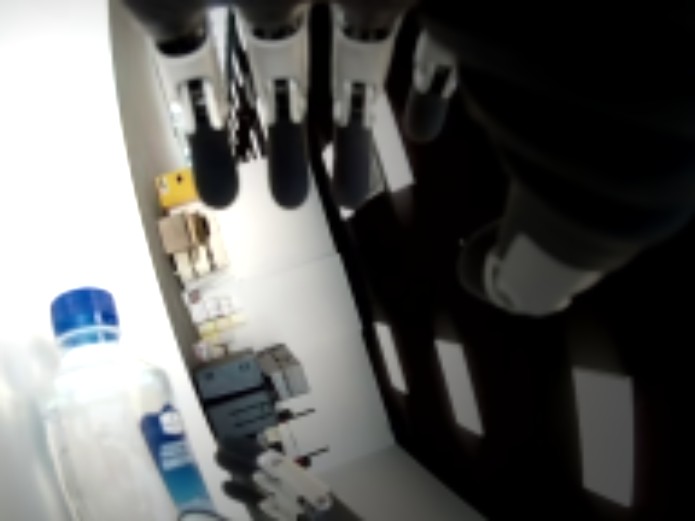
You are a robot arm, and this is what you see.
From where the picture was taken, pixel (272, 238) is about 5.50m away.
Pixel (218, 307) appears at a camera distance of 5.37m.
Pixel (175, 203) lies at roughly 5.08m from the camera.
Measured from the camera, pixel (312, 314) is 5.58m away.
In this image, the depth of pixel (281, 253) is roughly 5.52m.
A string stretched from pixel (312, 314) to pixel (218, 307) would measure 1.15m.
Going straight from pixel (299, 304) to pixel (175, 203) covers 1.94m.
